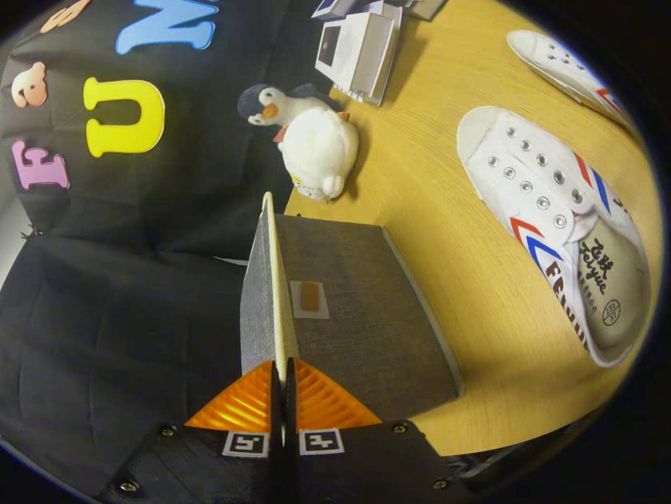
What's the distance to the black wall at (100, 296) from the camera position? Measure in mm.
Looks like 695 millimeters.
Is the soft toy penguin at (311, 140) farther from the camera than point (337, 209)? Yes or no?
No
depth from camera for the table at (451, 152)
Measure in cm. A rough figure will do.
It's roughly 26 centimeters from the lens.
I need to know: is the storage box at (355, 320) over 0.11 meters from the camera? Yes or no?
Yes
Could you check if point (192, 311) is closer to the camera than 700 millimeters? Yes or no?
No
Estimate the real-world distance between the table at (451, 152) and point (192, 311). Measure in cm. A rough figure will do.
approx 97 centimeters
